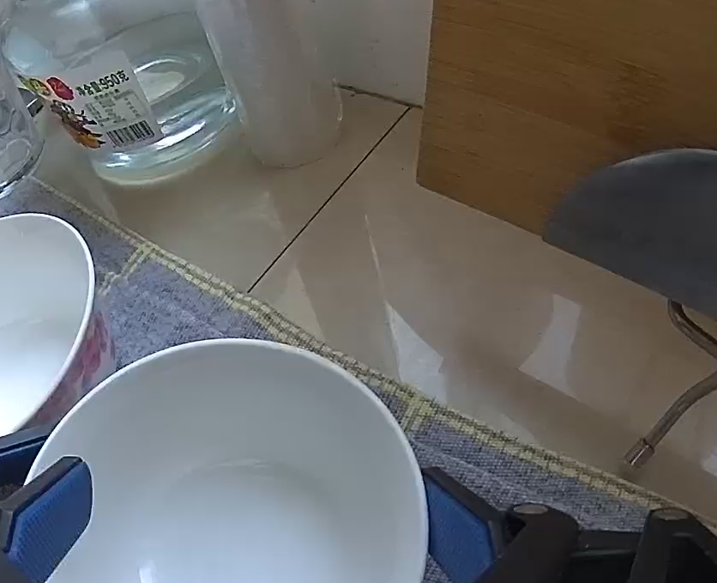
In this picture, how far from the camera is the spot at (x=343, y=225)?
Close to 27 centimeters.

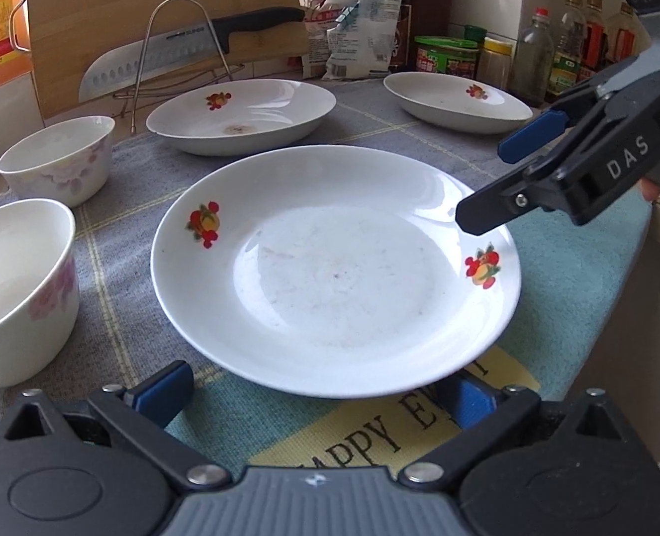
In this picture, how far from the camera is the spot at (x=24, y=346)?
Close to 11 centimeters.

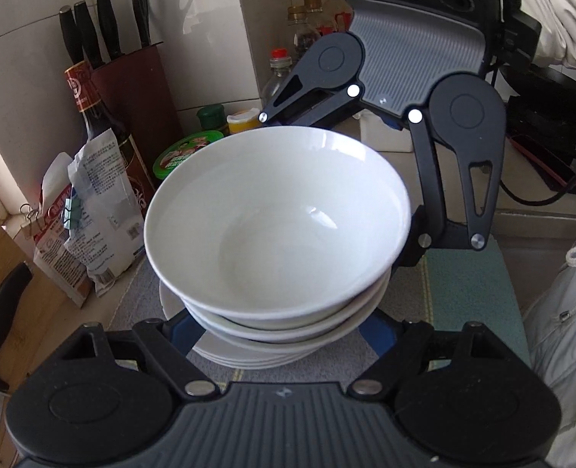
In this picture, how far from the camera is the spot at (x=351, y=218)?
Close to 14 centimeters.

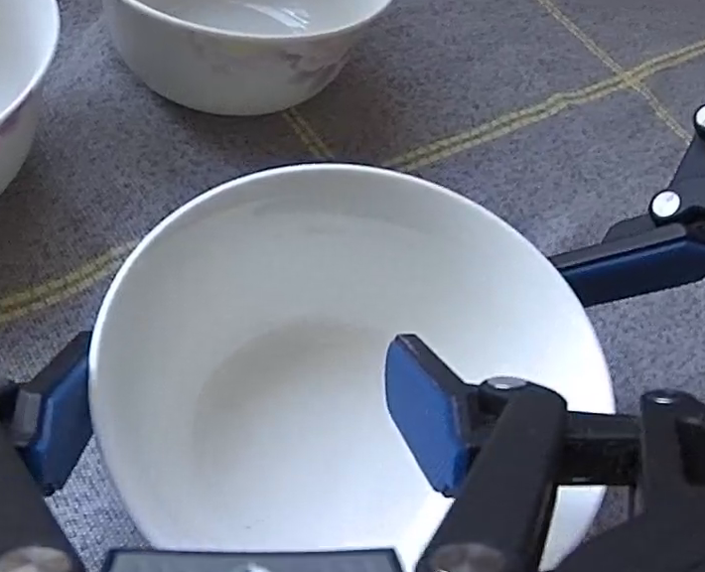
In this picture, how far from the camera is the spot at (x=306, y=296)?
Close to 18 centimeters.

